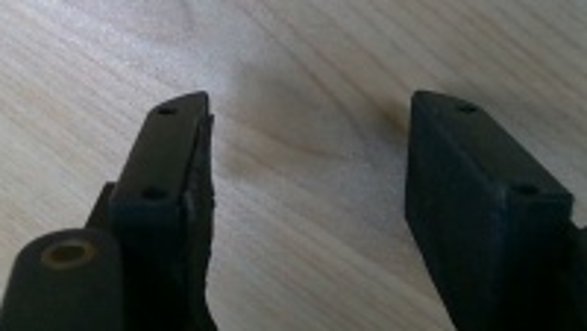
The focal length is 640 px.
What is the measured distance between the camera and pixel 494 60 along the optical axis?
110mm

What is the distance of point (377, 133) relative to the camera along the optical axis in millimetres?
117

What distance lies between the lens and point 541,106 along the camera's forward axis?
0.366 ft

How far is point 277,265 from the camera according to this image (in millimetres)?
126

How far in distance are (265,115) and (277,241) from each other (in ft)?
0.081

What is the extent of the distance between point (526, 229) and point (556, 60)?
0.050 metres

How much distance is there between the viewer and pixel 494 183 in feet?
0.233

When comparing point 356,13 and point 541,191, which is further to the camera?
point 356,13

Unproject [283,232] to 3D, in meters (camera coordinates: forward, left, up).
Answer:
(0.124, 0.002, -0.013)

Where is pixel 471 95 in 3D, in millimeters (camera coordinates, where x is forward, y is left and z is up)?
(113, -31, 12)

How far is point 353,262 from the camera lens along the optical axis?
0.124 m

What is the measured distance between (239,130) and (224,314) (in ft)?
0.124

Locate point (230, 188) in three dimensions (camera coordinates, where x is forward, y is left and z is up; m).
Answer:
(0.123, 0.012, -0.004)

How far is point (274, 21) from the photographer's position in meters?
0.114

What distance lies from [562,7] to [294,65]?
1.82 inches

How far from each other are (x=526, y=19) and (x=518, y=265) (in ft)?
0.173

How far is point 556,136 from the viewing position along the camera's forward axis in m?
0.113

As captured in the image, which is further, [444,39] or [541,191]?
[444,39]

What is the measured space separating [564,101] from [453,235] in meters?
0.043

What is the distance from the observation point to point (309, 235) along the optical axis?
0.405 ft

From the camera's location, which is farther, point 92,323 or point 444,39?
point 444,39
